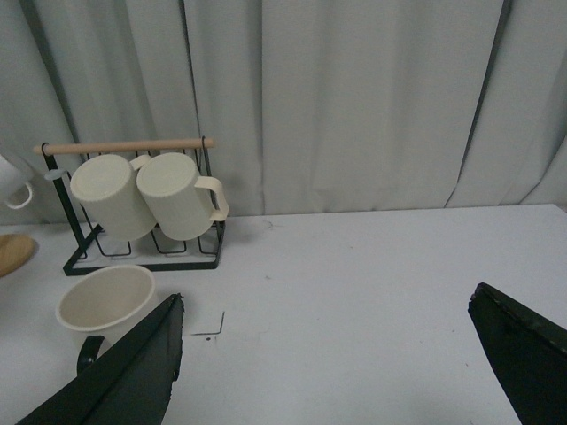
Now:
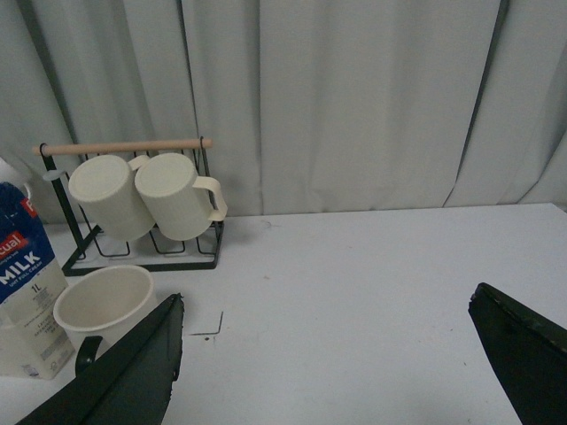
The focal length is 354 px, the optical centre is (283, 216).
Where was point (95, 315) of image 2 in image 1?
[96, 315]
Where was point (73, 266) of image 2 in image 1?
[74, 266]
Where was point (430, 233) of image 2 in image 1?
[431, 233]
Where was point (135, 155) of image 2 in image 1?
[136, 154]
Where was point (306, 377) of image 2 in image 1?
[308, 378]
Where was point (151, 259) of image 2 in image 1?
[152, 259]
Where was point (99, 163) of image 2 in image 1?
[101, 162]
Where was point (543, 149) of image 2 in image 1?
[545, 150]
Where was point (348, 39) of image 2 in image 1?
[350, 39]
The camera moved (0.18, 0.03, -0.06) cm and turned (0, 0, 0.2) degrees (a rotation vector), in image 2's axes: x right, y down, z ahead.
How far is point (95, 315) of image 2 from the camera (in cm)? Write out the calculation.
Same point in image 1: (96, 315)
Lens distortion: small
With the camera's turn undone = (96, 315) rotated by (0, 0, -0.2) degrees = (96, 316)
Shift in x = 96 - 95 = 1 px, too small to triangulate
Depth by eye ≈ 39.4 cm
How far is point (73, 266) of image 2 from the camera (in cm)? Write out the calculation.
Same point in image 1: (74, 266)
Lens distortion: small
With the camera's turn undone = (74, 266) rotated by (0, 0, -0.2) degrees = (74, 267)
Shift in x = 74 - 73 = 1 px, too small to triangulate
Depth by eye ≈ 53.1 cm
